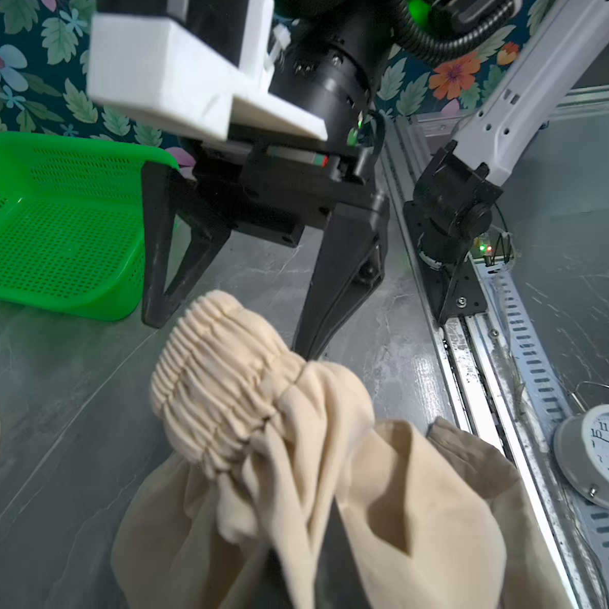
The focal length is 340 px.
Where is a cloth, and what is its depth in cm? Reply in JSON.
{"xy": [276, 439], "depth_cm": 8.2}
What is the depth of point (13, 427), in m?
0.419
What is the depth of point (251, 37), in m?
0.108
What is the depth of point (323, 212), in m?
0.159
